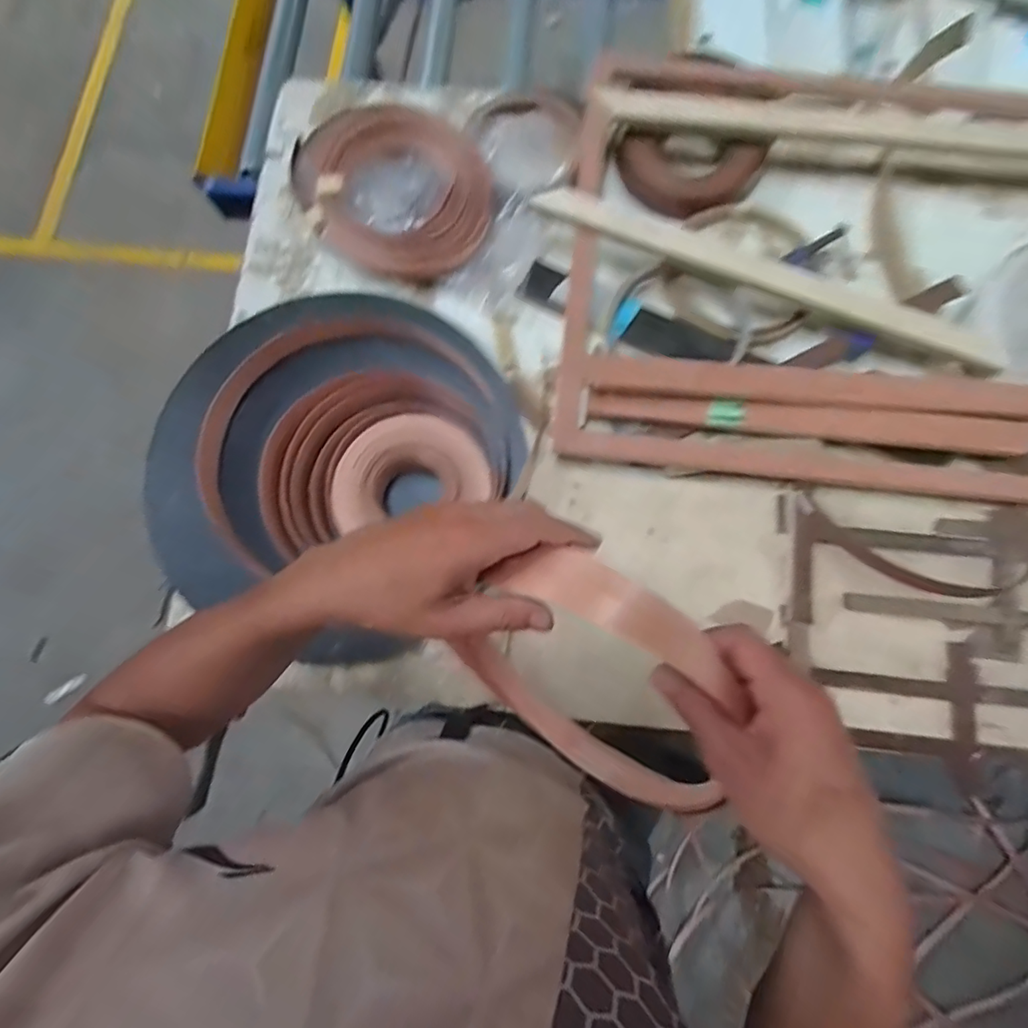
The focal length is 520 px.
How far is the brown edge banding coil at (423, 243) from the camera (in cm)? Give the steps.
Edges: (291, 191), (495, 192)
Physical span ≈ 27.8 cm
Apparent span = sqrt((495 - 291)^2 + (192 - 191)^2) = 204 px
Distance from the camera = focal length * physical span / apparent span = 520 * 27.8 / 204 = 70.9 cm
